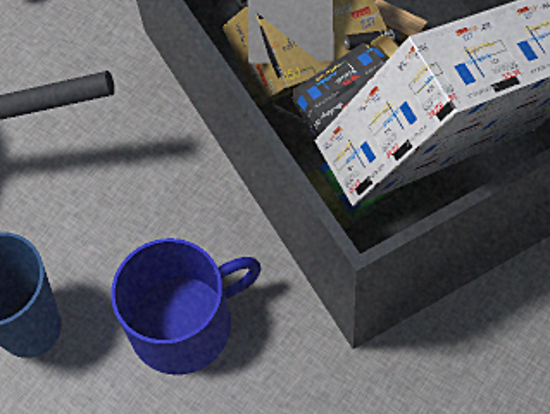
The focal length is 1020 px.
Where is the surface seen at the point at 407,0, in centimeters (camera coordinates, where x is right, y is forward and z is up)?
(13.6, 104.1, 21.1)

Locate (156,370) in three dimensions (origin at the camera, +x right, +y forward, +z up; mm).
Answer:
(-103, 881, -140)

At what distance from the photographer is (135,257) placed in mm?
850

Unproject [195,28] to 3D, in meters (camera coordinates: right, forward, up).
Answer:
(-0.066, 0.835, 0.148)

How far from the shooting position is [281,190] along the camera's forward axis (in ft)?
2.700

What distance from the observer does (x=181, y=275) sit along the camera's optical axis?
2.990 feet

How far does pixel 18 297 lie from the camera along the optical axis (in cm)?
90.7

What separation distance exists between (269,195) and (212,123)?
0.115 m

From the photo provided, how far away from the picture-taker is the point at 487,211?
77.7 centimetres

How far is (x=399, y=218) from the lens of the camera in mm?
933

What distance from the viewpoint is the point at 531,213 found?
83.9cm

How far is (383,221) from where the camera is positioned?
0.932 metres

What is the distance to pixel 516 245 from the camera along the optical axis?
891mm
